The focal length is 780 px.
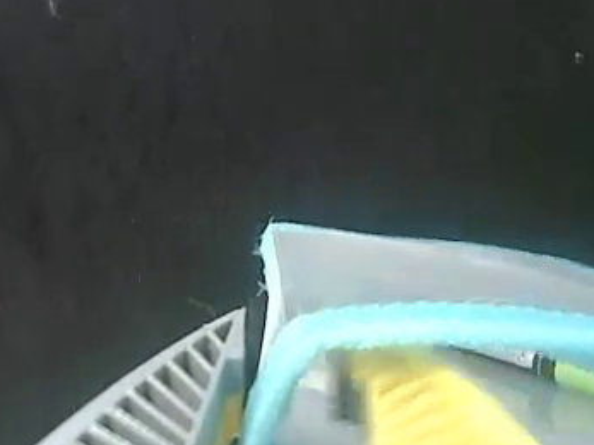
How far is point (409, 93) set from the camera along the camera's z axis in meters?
0.33

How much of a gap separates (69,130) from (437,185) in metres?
0.16

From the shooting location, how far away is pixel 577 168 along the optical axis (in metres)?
0.32

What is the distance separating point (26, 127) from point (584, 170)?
0.23 meters

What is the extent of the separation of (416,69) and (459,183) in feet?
0.17

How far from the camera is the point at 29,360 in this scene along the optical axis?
0.32 meters

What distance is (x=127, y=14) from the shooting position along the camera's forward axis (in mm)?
343

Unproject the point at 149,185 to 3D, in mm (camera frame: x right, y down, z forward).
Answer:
(-62, -16, 330)

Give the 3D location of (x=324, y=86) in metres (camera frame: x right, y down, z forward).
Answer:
(0.012, -0.058, 0.331)

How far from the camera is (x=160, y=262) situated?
32.4 centimetres

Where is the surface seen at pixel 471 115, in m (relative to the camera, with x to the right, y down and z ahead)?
(0.073, -0.045, 0.323)

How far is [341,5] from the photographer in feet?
1.10

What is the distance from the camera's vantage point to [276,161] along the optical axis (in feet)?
1.08

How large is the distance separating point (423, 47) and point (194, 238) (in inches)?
4.99

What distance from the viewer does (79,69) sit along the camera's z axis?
340 mm

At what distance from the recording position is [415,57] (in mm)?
329

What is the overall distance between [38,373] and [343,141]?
0.15m

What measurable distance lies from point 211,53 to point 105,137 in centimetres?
5.8
